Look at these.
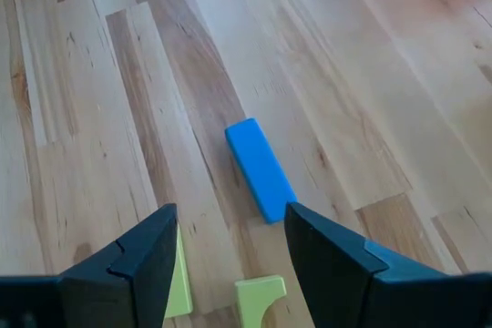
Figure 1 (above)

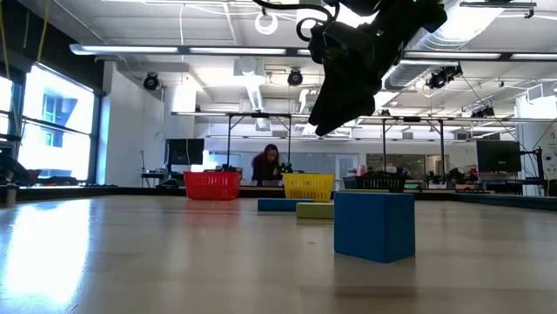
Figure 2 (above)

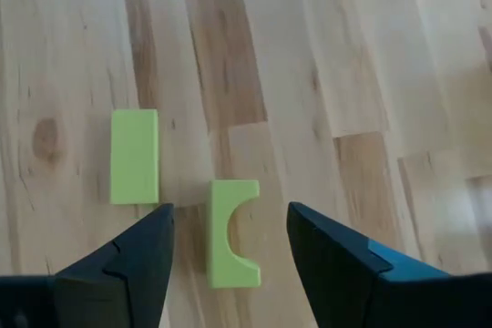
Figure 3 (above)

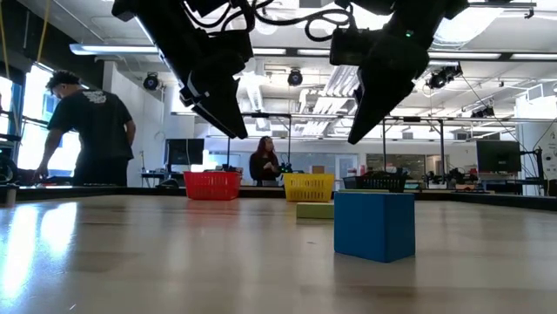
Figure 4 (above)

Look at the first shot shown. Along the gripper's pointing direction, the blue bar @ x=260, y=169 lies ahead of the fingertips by 9.5 cm.
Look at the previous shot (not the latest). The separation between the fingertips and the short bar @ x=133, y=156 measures 9.8 cm.
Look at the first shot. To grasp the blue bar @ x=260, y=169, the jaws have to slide right.
